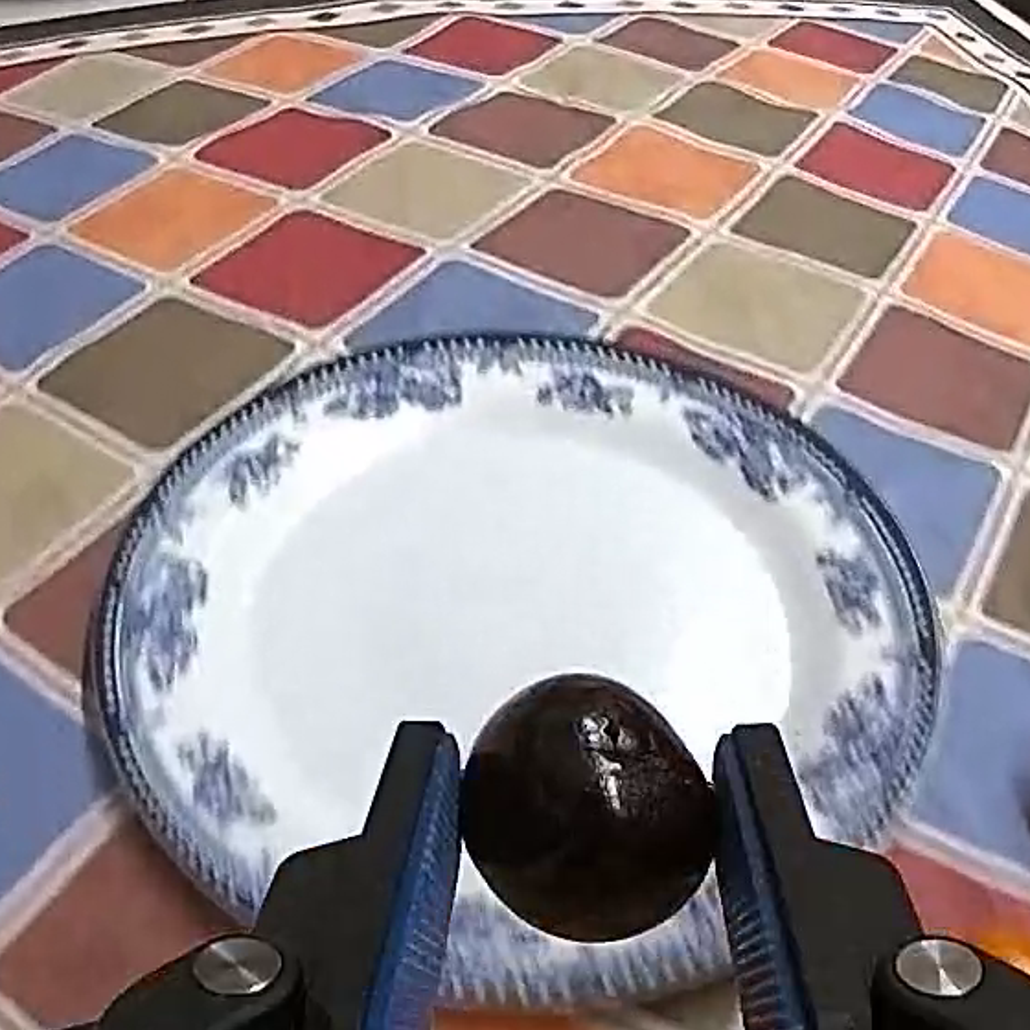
open gripper how much for the dark avocado at (591, 830)? Answer: Approx. 1.0 inches.
